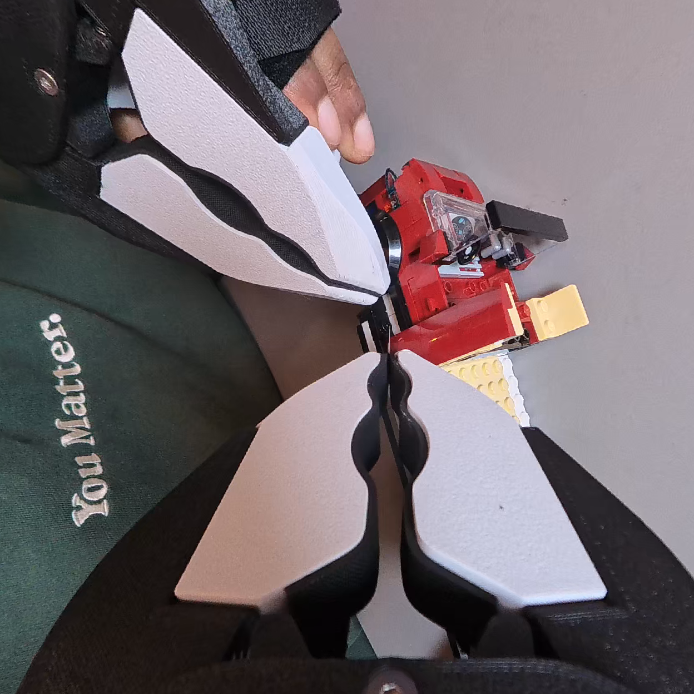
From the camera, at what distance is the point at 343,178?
0.454ft

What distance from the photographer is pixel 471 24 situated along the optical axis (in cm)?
18.9

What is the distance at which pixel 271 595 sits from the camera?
0.205ft

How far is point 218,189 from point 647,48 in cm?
14.3

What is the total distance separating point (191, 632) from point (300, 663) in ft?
0.06

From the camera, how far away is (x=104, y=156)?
0.487 ft

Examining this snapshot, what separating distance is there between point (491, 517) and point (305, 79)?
12.7 cm

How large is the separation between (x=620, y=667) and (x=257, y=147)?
0.13 meters

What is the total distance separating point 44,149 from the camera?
14.5cm

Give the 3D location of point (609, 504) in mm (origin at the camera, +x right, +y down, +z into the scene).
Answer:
(46, 28, 71)

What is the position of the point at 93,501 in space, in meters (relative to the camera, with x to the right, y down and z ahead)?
(-0.127, 0.081, 0.237)

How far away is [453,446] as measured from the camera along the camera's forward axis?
8.7 cm

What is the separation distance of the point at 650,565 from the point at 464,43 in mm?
205

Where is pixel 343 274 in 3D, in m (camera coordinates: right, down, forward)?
(0.000, -0.022, 0.147)

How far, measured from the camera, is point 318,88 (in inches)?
5.46

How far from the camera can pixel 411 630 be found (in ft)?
0.84

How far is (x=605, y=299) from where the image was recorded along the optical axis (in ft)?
0.52

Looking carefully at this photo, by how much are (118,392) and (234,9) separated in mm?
221
